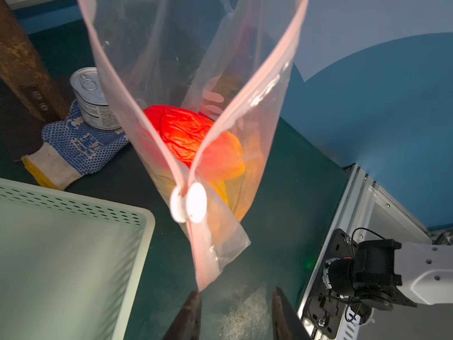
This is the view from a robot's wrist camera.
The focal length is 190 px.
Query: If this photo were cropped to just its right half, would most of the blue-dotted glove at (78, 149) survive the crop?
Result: no
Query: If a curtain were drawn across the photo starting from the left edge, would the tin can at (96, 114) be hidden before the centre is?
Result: yes
